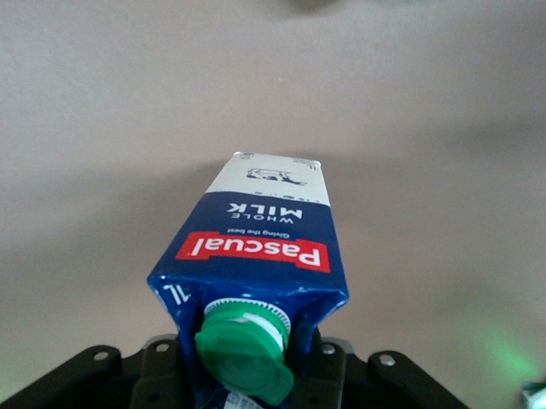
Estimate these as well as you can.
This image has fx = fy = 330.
What is the depth value of the milk near (255, 229)? Tell me briefly. -> About 5.4 in from the camera.
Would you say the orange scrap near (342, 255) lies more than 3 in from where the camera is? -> No orange scrap in view, so I can't say.
What is the depth value of the spot at pixel (341, 14)? Tell me briefly. -> Somewhere near 12.4 in.
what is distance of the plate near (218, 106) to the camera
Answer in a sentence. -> This image doesn't seem to have a plate in it.
